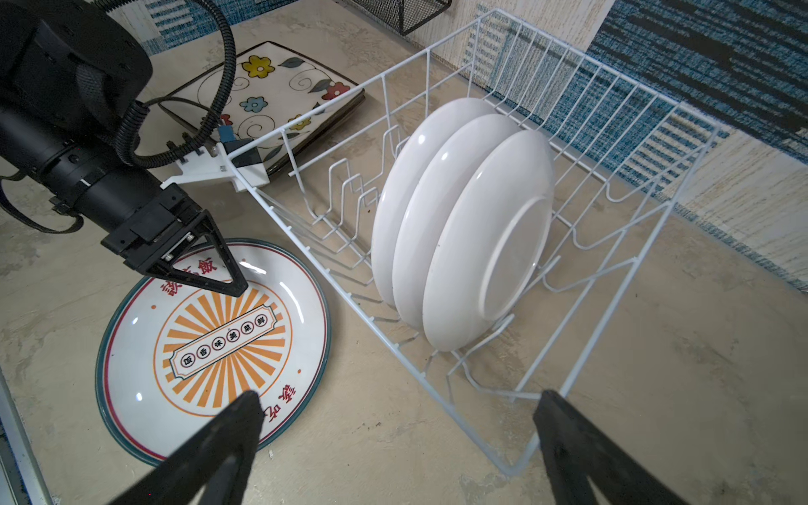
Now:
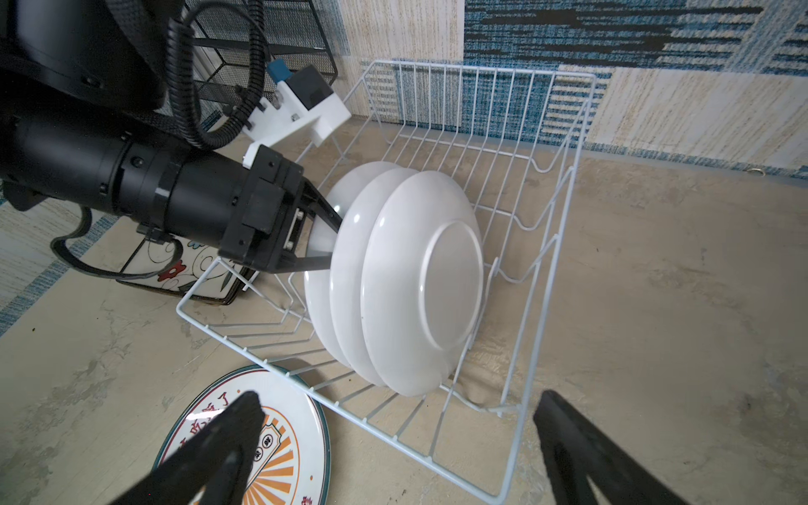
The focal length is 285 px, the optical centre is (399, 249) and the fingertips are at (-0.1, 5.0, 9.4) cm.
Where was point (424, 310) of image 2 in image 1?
[491, 271]
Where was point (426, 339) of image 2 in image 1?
[478, 298]
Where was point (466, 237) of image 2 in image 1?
[542, 222]
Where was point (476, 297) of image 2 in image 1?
[523, 282]
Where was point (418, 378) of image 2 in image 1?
[453, 328]
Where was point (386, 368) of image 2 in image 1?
[437, 302]
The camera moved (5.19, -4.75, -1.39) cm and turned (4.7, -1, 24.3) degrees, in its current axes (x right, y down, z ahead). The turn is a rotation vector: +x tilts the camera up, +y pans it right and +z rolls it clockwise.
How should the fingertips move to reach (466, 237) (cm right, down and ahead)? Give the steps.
Same point in image 1: (542, 222)
Lens distortion: small
Without the rotation = (542, 222) rotated by (-4.7, 1, -24.3) degrees = (527, 187)
Shift in x = 527 - 466 = 61 px
Pixels from centre = 527 - 399 = 128 px
Depth = (focal length * move right - pixels from centre * move ahead) / shift = (285 * 5.19 - 128 * (-1.39)) / 61 = (1479.15 - (-177.92)) / 61 = 1657.07 / 61 = 27.2 cm
Right of the camera = (x - centre x) * depth / focal length = (466 - 399) * 27.2 / 285 = 6.4 cm
Down from the camera = (y - centre y) * depth / focal length = (237 - 249) * 27.2 / 285 = -1.1 cm
From the fingertips = (right, down, depth) - fingertips = (6.4, -1.1, 27.2) - (-0.1, 5.0, 9.4) = (6.5, -6.1, 17.8) cm
Between the fingers? no
